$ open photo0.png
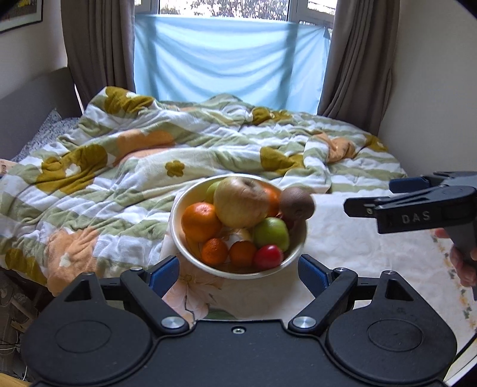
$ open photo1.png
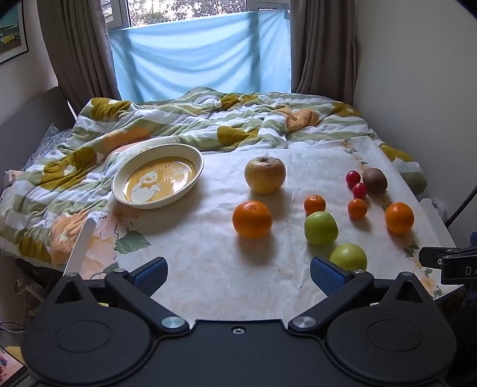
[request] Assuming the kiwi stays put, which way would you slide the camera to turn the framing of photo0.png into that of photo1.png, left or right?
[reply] Left
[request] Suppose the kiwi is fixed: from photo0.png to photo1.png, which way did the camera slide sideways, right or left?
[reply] Left
